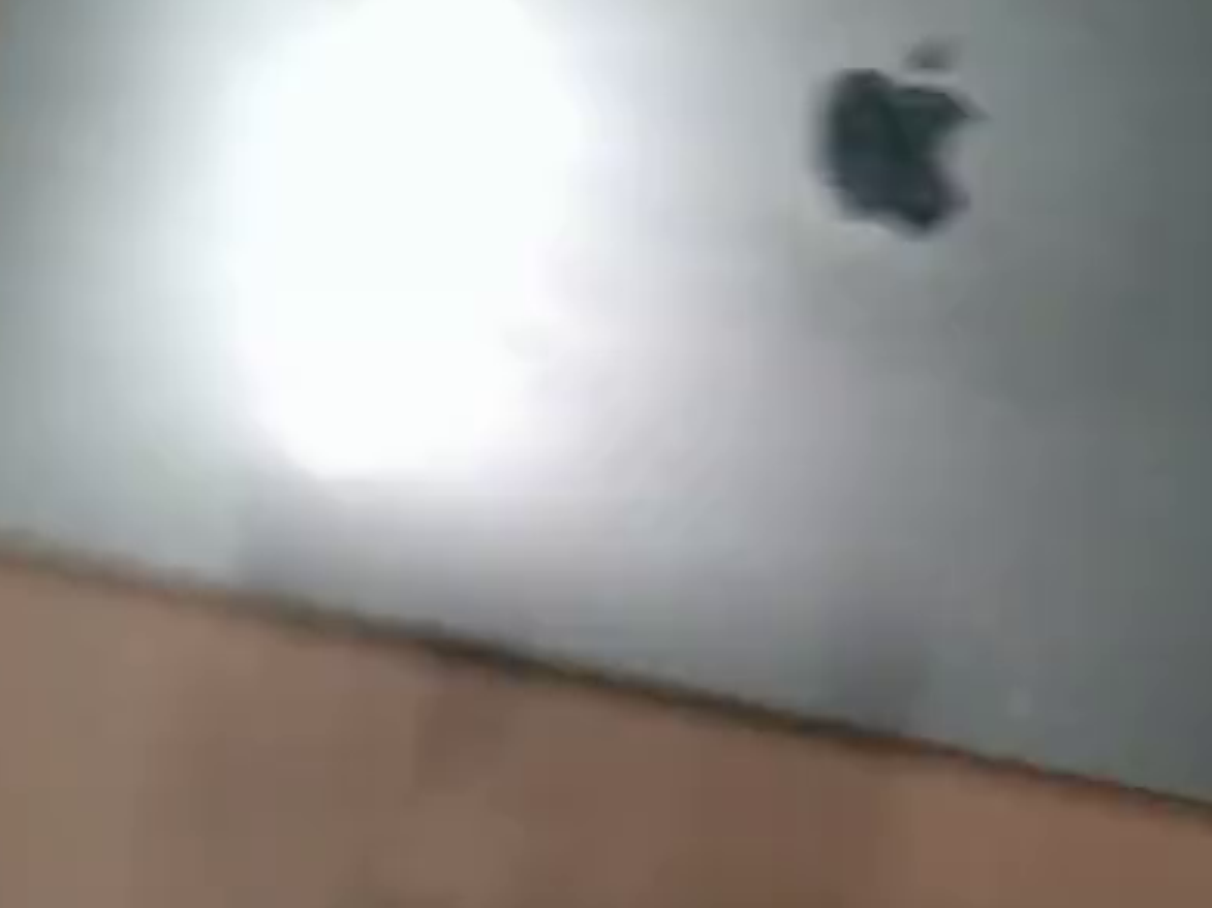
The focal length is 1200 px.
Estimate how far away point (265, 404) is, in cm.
19.7
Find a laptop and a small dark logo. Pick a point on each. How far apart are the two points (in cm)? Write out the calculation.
Laptop: at (953, 295), depth: about 21.6 cm
Small dark logo: at (881, 131), depth: about 21.4 cm
Difference in the image plane: about 3.2 cm
Depth difference = 21.6 - 21.4 = 0.2 cm
Straight-line distance = sqrt(difference in the image plane^2 + depth difference^2) = sqrt(3.2^2 + 0.2^2) = 3.2 cm
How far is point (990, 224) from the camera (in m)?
0.22
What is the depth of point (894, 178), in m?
0.21
